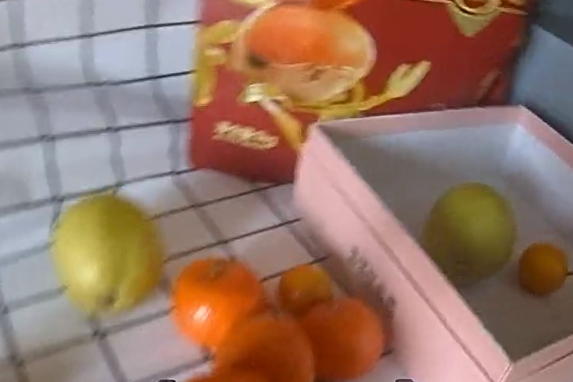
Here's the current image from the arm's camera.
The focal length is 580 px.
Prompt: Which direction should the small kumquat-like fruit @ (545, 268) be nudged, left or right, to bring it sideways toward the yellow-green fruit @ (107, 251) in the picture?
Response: left

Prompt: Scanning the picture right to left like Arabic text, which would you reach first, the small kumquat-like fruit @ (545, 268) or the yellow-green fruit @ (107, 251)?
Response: the small kumquat-like fruit

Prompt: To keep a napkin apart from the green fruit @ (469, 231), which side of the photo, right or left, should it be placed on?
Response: left

